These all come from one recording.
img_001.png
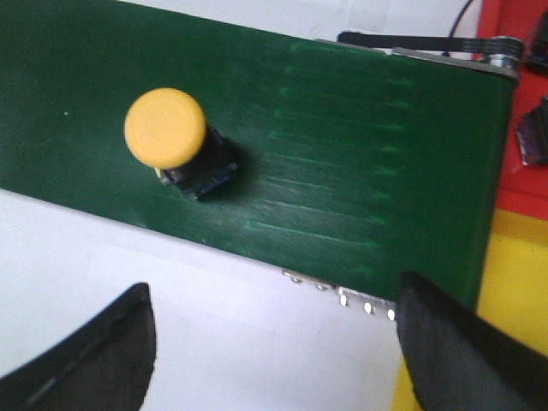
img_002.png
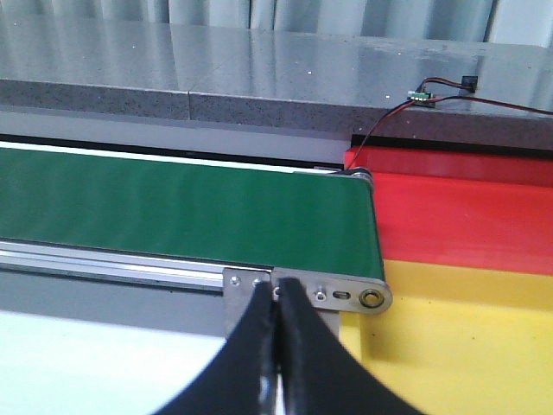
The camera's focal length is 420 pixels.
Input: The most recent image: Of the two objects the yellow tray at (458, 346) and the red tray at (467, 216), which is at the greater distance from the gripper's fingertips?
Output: The red tray
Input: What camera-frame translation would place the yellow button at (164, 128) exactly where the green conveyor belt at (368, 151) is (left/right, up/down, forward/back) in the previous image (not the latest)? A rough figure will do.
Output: 4 inches right; 0 inches down; 2 inches forward
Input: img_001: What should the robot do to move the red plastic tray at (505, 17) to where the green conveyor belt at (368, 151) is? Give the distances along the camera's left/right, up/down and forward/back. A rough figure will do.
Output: 5 inches left; 5 inches down; 3 inches back
